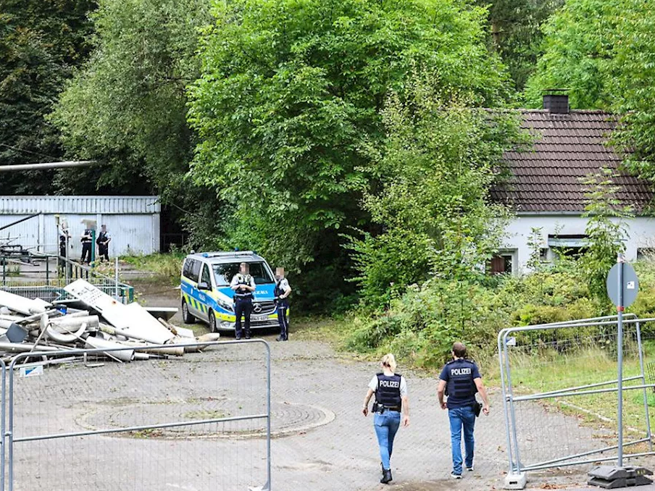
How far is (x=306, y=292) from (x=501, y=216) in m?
7.38

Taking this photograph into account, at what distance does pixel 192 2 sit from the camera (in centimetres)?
4065

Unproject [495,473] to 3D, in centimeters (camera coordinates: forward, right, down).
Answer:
(1239, 205, 279)

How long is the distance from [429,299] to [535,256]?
3849 millimetres

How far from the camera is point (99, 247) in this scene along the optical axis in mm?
46982

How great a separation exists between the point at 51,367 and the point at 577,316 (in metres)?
10.2

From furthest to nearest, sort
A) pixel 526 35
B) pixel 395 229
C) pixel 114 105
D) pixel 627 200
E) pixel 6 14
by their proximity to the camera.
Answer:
pixel 6 14 > pixel 526 35 > pixel 114 105 > pixel 627 200 > pixel 395 229

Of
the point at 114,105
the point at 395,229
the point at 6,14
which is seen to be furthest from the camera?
the point at 6,14

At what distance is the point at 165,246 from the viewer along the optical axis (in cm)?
5631

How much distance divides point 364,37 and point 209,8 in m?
13.7

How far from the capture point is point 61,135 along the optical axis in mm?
56305

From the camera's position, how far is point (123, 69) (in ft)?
133

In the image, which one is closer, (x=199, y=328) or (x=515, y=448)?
(x=515, y=448)

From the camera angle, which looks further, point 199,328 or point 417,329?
point 199,328

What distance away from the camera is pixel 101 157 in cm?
5581

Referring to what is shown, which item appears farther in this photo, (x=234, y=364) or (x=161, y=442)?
(x=234, y=364)

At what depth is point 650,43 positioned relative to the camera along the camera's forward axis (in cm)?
2741

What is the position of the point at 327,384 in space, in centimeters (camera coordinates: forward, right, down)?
(1894, 1, 258)

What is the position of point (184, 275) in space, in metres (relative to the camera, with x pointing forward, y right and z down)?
(29.10, -4.08, 0.86)

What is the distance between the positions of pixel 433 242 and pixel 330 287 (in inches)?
268

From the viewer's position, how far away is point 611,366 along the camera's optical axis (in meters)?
13.4

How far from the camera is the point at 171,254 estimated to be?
52082mm

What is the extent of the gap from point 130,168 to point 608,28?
97.9 feet
